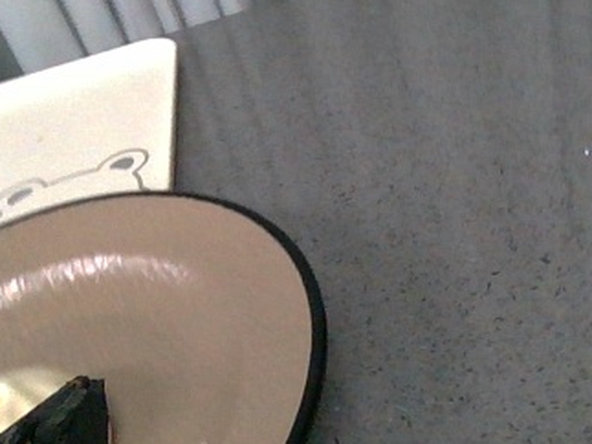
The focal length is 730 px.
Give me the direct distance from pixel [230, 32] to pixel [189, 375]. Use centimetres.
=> Pixel [230, 32] and pixel [189, 375] are 40.7 centimetres apart.
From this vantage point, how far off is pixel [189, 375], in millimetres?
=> From where the picture was taken, pixel [189, 375] is about 268 millimetres away.
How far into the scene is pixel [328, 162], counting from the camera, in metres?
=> Looking through the camera, pixel [328, 162] is about 0.408 metres away.
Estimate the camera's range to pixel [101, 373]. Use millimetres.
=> The camera sees pixel [101, 373] at a depth of 287 millimetres.
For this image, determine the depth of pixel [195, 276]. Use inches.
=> The distance between the lens and pixel [195, 276] is 11.5 inches.
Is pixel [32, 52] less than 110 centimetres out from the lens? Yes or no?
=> Yes
